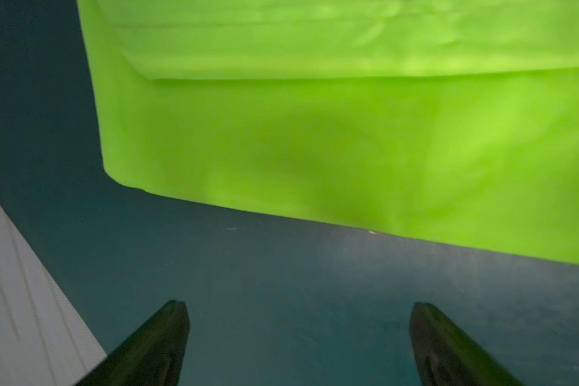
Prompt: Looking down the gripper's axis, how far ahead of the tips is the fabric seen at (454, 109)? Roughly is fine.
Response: Approximately 2cm.

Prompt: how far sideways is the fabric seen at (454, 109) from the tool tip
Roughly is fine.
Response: Close to 5cm right.

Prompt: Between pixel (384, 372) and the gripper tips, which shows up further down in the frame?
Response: In the frame, pixel (384, 372) appears further down.

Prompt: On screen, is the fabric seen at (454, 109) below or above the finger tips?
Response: The fabric seen at (454, 109) appears above the finger tips in the shot.

